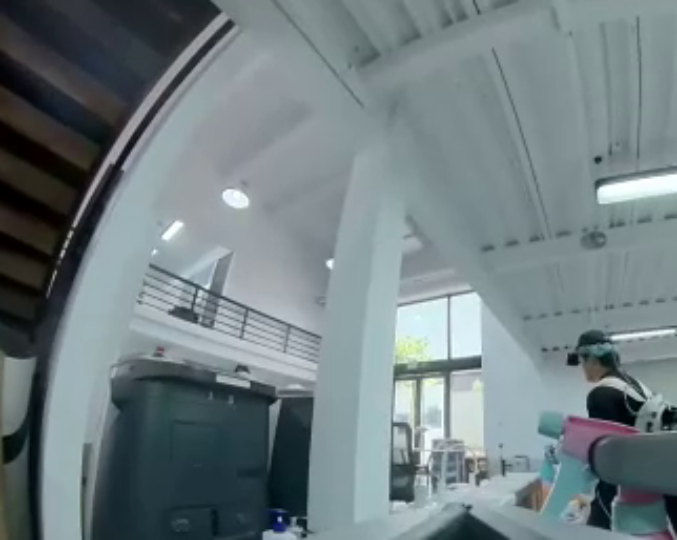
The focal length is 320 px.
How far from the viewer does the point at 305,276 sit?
826.4 centimetres

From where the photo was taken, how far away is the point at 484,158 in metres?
1.981

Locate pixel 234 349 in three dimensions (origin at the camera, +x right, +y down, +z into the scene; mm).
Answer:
(-1993, 1409, 6103)

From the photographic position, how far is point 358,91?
5.135 ft

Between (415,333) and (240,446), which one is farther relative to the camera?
(415,333)

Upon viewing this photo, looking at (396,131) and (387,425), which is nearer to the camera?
(387,425)

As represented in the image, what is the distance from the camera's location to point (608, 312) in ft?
10.693

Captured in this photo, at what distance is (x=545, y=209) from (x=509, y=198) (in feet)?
1.052

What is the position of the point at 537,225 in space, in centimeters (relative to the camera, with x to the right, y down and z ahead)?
(160.1, -45.1, 235.2)

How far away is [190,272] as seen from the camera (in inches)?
261.95

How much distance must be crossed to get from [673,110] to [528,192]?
112.6cm

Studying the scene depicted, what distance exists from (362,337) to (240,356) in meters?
5.463

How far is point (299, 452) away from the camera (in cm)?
130.0

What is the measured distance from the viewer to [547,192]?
2036 mm

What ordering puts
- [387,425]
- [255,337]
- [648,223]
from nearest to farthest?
[387,425] → [648,223] → [255,337]

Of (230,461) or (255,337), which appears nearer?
(230,461)

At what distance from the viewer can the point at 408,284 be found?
6683 mm

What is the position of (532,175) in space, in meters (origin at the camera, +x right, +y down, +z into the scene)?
(1.272, -0.731, 1.956)

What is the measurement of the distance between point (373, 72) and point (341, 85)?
17.1cm

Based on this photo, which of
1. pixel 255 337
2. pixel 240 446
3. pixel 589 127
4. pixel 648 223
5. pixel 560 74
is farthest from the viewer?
pixel 255 337

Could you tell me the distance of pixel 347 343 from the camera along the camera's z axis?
1.223 m

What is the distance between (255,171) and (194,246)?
1.910 meters

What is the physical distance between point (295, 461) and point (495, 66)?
214.4cm
